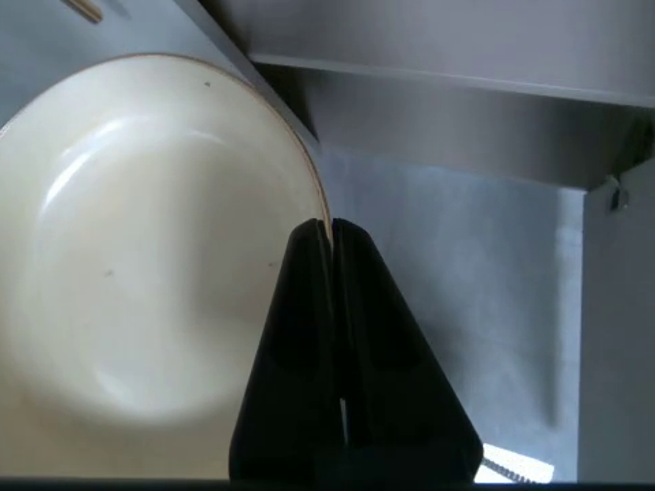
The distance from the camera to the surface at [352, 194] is 32 inches.
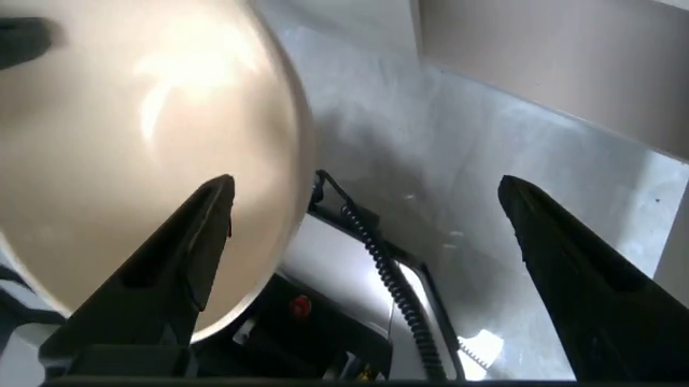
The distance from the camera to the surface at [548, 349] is 25 inches.
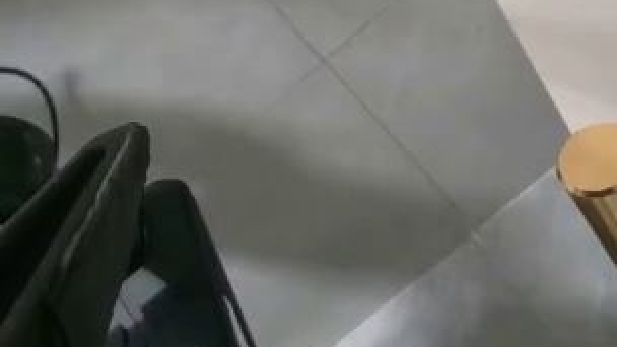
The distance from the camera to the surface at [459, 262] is 37 inches.
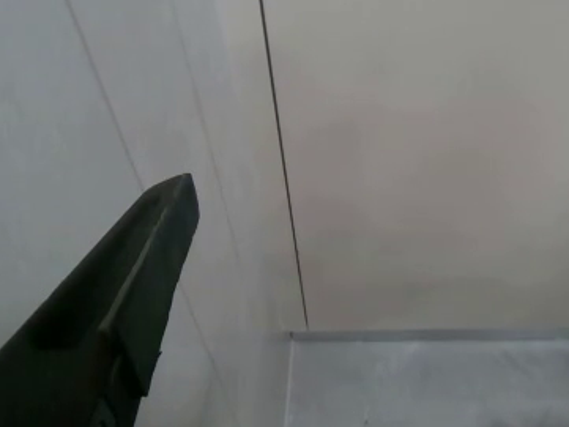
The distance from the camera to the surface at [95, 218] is 9 inches.
